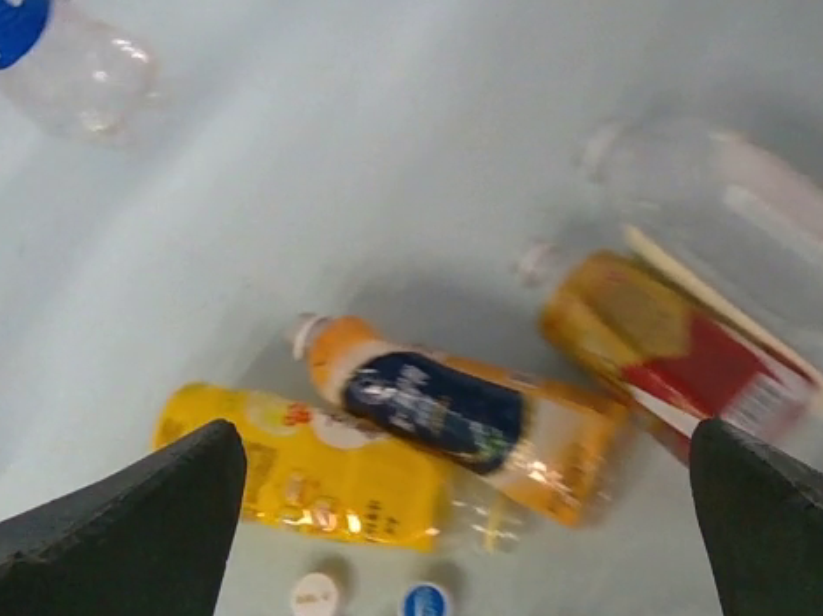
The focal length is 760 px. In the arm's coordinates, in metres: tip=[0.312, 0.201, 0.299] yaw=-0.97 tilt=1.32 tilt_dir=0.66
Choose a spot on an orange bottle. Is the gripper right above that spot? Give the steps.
Orange bottle: pixel (463, 413)
Where the gripper would land: (587, 597)
Gap right in the picture ≈ -0.055 m
Gap up in the picture ≈ 0.090 m
Picture right, in the arm's axes = (cos(yaw), sin(yaw)) = (cos(-0.97), sin(-0.97)) = (0.565, -0.825)
Picture up, in the arm's axes = (-sin(yaw), cos(yaw)) = (0.825, 0.565)
Move = gap right × picture right + gap up × picture up = -0.055 × (0.565, -0.825) + 0.090 × (0.825, 0.565) = (0.043, 0.096) m
New position = tip + move = (0.312, 0.201) + (0.043, 0.096) = (0.355, 0.297) m
Distance to move = √(0.043² + 0.096²) = 0.105 m
Lined up (within 0.02 m)? 0.105 ≥ 0.02, so no
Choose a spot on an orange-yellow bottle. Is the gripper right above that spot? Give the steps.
Orange-yellow bottle: pixel (305, 483)
Where the gripper would land: (587, 597)
Gap right in the picture ≈ -0.145 m
Gap up in the picture ≈ 0.058 m
Picture right, in the arm's axes = (cos(yaw), sin(yaw)) = (cos(-0.97), sin(-0.97)) = (0.565, -0.825)
Picture up, in the arm's axes = (-sin(yaw), cos(yaw)) = (0.825, 0.565)
Move = gap right × picture right + gap up × picture up = -0.145 × (0.565, -0.825) + 0.058 × (0.825, 0.565) = (-0.034, 0.152) m
New position = tip + move = (0.312, 0.201) + (-0.034, 0.152) = (0.278, 0.353) m
Distance to move = √((-0.034)² + 0.152²) = 0.156 m
Lined up (within 0.02 m)? 0.156 ≥ 0.02, so no
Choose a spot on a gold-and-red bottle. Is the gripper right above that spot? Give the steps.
Gold-and-red bottle: pixel (673, 352)
Where the gripper would land: (587, 597)
Gap right in the picture ≈ 0.056 m
Gap up in the picture ≈ 0.110 m
Picture right, in the arm's axes = (cos(yaw), sin(yaw)) = (cos(-0.97), sin(-0.97)) = (0.565, -0.825)
Picture up, in the arm's axes = (-sin(yaw), cos(yaw)) = (0.825, 0.565)
Move = gap right × picture right + gap up × picture up = 0.056 × (0.565, -0.825) + 0.110 × (0.825, 0.565) = (0.122, 0.016) m
New position = tip + move = (0.312, 0.201) + (0.122, 0.016) = (0.434, 0.217) m
Distance to move = √(0.122² + 0.016²) = 0.123 m
Lined up (within 0.02 m)? 0.123 ≥ 0.02, so no
